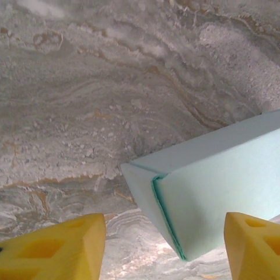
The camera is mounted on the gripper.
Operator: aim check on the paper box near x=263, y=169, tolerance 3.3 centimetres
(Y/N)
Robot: N.
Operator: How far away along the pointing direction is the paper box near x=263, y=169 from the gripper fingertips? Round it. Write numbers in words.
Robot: Two centimetres.
